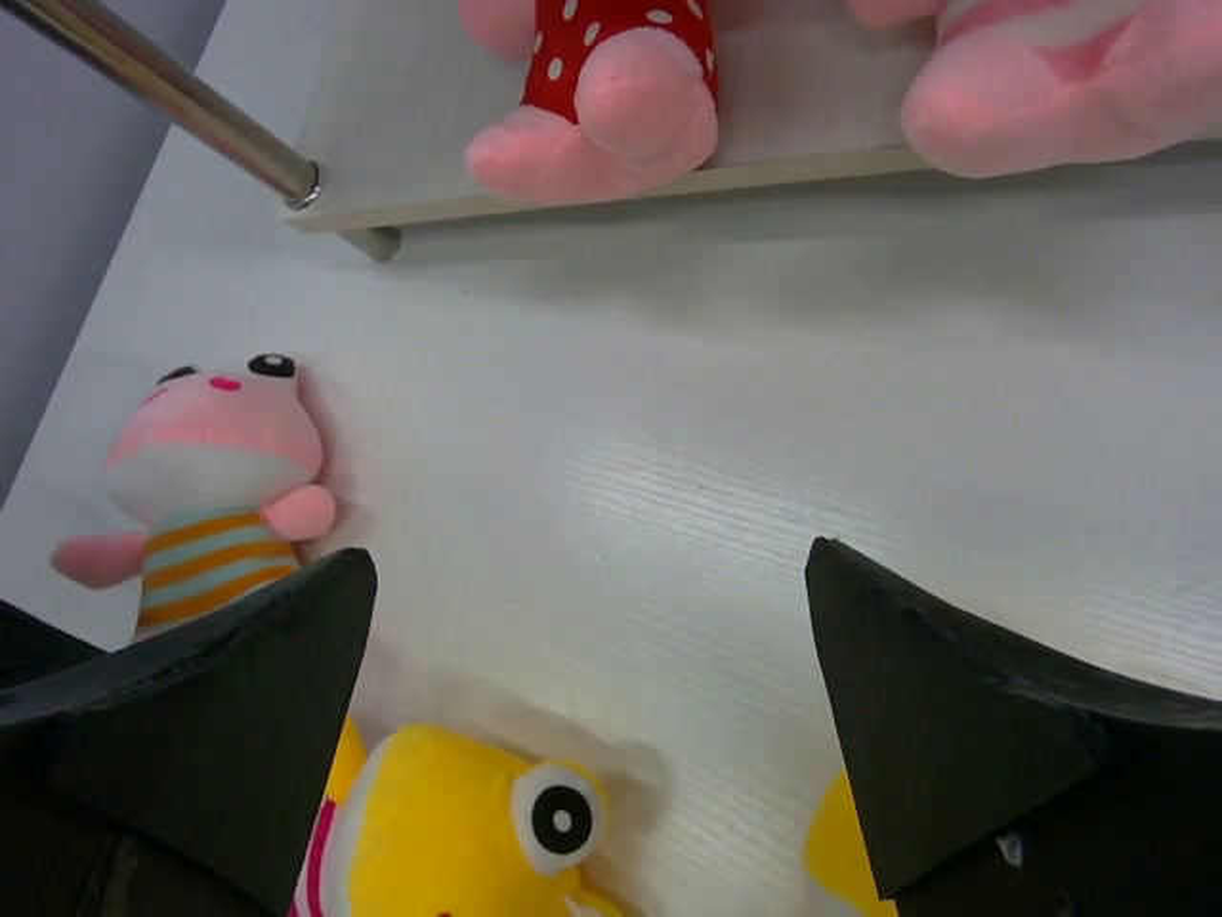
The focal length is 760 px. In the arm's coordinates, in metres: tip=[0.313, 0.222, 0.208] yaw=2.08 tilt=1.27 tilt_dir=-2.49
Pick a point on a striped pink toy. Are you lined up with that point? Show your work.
Striped pink toy: pixel (1033, 85)
Where the gripper would land if lowered vertically: (800, 654)
Gap right in the picture ≈ 0.105 m
Gap up in the picture ≈ 0.126 m
Picture right, in the arm's axes = (cos(yaw), sin(yaw)) = (cos(2.08), sin(2.08)) = (-0.487, 0.873)
Picture up, in the arm's axes = (-sin(yaw), cos(yaw)) = (-0.873, -0.487)
Move = gap right * picture right + gap up * picture up = 0.105 * (-0.487, 0.873) + 0.126 * (-0.873, -0.487) = (-0.161, 0.030) m
New position = tip + move = (0.313, 0.222) + (-0.161, 0.030) = (0.152, 0.252) m
Distance to move = sqrt((-0.161)^2 + 0.030^2) = 0.164 m
Lined up (within 0.02 m)? 0.164 >= 0.02, so no
